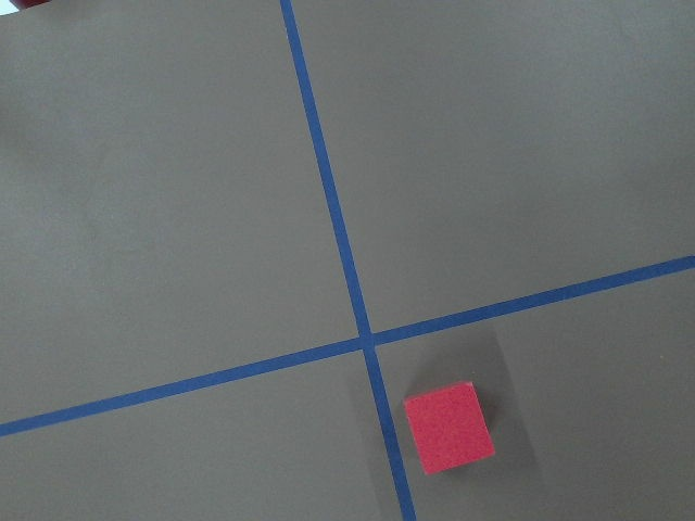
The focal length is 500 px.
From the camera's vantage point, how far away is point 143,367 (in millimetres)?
423

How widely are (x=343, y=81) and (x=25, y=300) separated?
0.342 meters

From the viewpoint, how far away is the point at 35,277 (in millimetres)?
447

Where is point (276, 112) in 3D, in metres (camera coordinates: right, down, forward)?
(-0.064, -0.135, 0.453)

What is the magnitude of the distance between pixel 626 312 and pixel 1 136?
1.886 feet

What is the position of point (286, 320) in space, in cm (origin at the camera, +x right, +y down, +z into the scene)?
(-5.1, 4.8, 41.9)

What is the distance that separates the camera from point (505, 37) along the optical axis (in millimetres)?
445

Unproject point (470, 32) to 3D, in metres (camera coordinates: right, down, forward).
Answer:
(0.110, -0.206, 0.449)

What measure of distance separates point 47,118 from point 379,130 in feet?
1.031

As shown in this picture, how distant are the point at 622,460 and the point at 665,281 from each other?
142 mm

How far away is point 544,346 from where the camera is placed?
0.396 metres

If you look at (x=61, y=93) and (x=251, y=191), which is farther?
(x=61, y=93)

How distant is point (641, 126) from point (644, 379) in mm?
207

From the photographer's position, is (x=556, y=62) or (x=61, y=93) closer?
(x=556, y=62)

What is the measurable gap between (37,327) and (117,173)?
152mm

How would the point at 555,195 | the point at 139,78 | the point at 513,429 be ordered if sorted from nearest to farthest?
the point at 513,429
the point at 555,195
the point at 139,78

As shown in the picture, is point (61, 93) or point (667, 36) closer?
point (667, 36)

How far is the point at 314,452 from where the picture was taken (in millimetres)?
398

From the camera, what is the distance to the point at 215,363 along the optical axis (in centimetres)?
41.8

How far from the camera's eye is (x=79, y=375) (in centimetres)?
42.8

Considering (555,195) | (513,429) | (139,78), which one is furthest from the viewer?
(139,78)

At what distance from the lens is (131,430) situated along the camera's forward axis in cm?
41.5

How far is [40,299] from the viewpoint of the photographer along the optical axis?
0.443 meters
